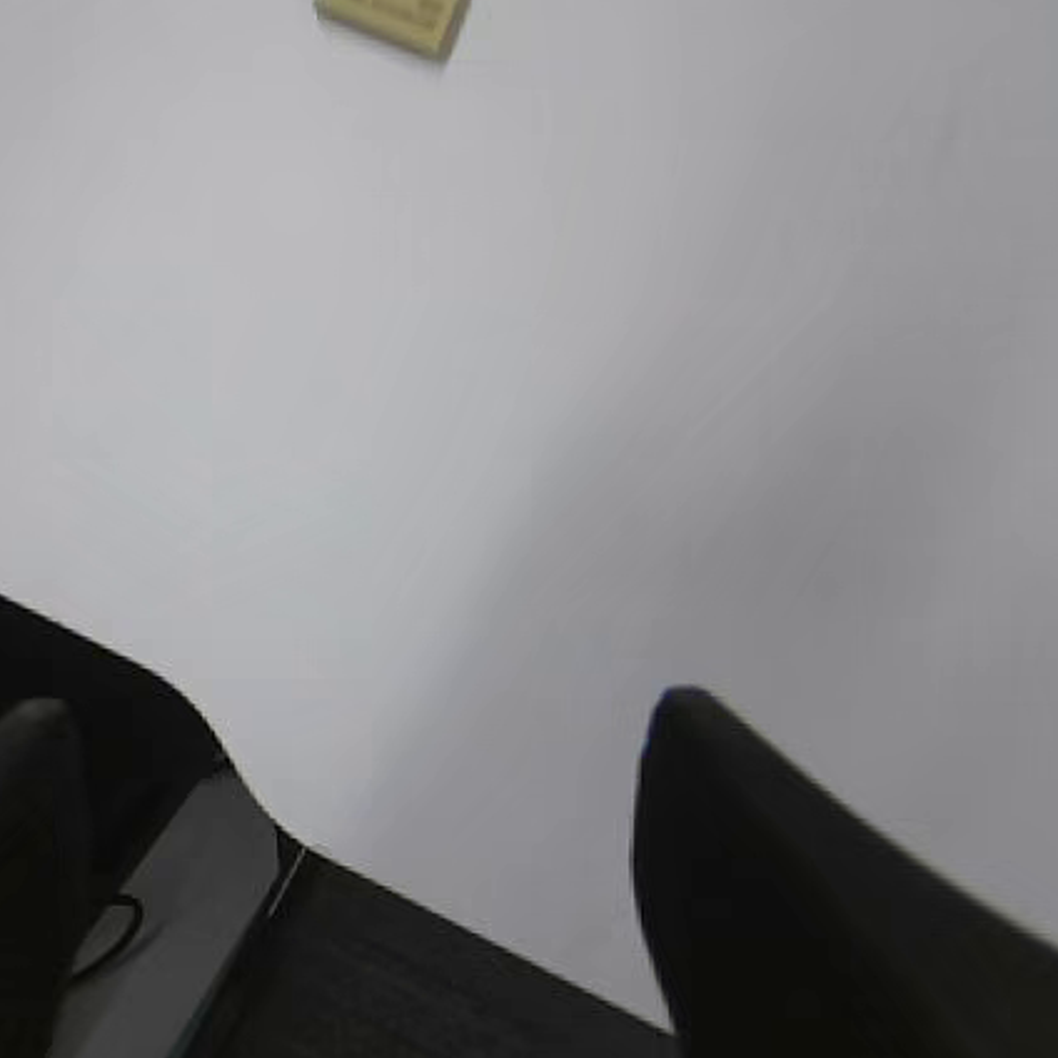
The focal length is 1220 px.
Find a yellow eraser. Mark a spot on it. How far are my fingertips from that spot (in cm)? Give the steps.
Where the fingertips would meet: pixel (365, 790), depth ≈ 12.1 cm
Yellow eraser: pixel (412, 16), depth ≈ 28.6 cm
Forward = object depth − fingertip depth = 28.6 − 12.1 = 16.5 cm
Right of the fingertips ≈ 0.9 cm
Down from the fingertips ≈ -14.6 cm
Straight-line distance = √(forward² + right² + down²) = √(16.5² + 0.9² + (-14.6)²) = 22.1 cm
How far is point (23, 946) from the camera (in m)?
0.10
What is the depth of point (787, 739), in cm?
31.6
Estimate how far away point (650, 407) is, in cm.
30.7
